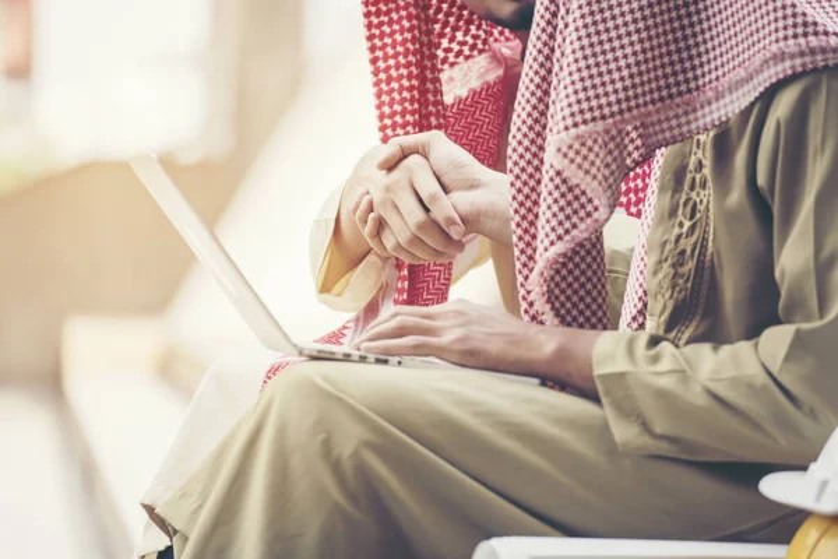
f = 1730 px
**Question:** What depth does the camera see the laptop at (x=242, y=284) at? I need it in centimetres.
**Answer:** 154.5 centimetres

